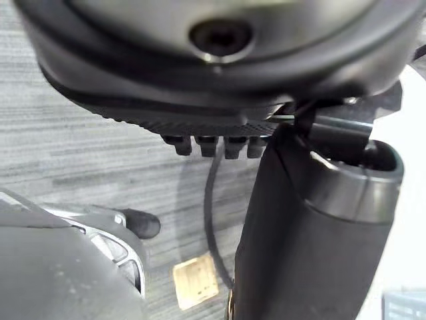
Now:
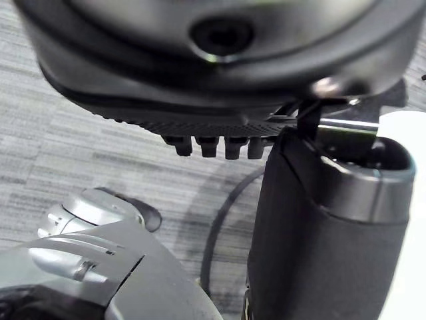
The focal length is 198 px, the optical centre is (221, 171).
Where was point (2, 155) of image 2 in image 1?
out of view
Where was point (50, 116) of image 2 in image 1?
[10, 157]
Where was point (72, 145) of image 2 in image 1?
[47, 177]
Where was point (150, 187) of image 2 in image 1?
[143, 189]
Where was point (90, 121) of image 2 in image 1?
[53, 147]
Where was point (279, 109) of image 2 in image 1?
on the gripper
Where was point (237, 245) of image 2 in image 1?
[238, 208]
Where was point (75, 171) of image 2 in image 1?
[63, 202]
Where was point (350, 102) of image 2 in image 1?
moved
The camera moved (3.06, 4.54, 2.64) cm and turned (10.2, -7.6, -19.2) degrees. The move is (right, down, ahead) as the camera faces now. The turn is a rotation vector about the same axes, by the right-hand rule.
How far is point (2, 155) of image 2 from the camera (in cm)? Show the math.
In image 1: out of view, so can't triangulate
Estimated depth ≈ 49.7 cm
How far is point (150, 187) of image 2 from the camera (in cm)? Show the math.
In image 1: (143, 189)
Lens distortion: small
Corrected for the turn = (143, 189) rotated by (-10.2, 7.6, 19.2) degrees = (163, 201)
Shift in y = 201 − 187 = 14 px
Pixels from centre = 201 − 171 = 30 px
Depth = (focal length × move down − pixels from centre × move ahead) / shift = (198 × 4.54 − 30 × 2.64) / 14 = (898.92 − 79.2) / 14 = 819.72 / 14 = 58.6 cm
